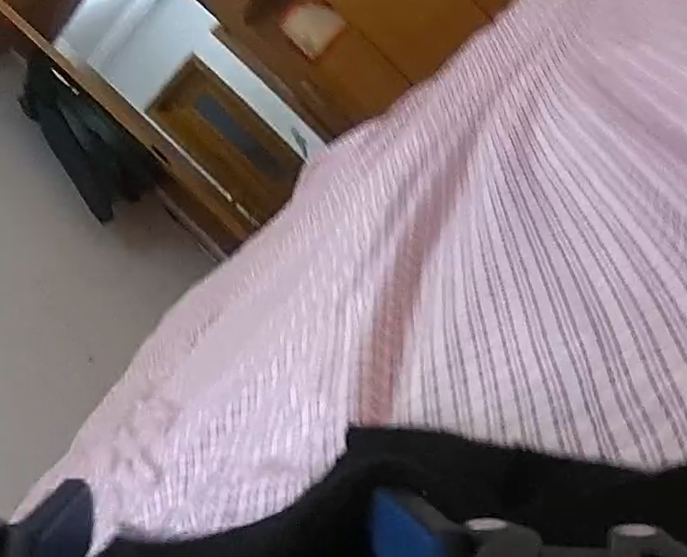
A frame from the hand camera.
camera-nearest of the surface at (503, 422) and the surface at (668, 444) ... The surface at (668, 444).
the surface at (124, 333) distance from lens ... 11.7 ft.
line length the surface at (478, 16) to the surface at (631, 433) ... 10.0 ft.
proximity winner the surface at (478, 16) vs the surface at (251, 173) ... The surface at (478, 16).
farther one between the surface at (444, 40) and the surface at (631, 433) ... The surface at (444, 40).
